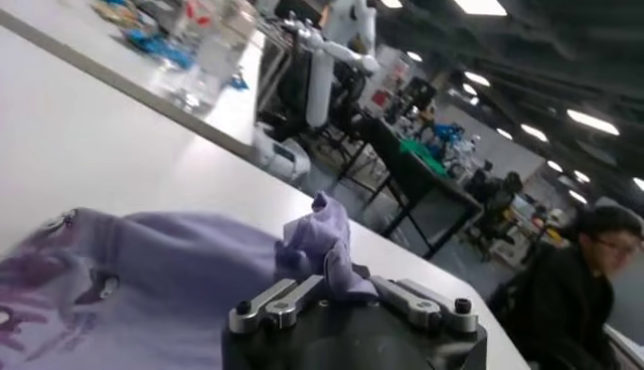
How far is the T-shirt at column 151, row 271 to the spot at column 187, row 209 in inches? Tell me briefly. Looks like 4.8 in.
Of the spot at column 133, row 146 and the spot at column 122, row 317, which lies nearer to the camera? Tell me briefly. the spot at column 122, row 317
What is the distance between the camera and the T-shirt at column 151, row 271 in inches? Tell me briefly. Around 10.3 in.
